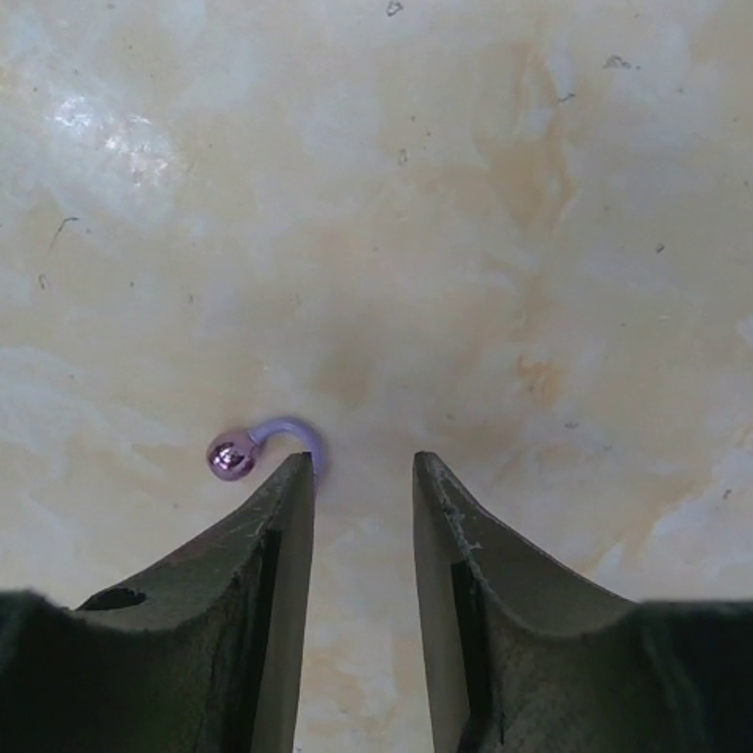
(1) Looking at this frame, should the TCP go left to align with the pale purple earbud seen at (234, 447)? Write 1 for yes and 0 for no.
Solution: 1
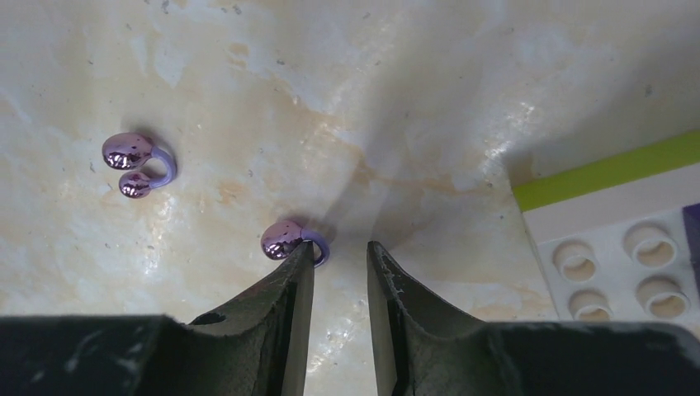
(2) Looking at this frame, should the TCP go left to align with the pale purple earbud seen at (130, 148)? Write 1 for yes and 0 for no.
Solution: 1
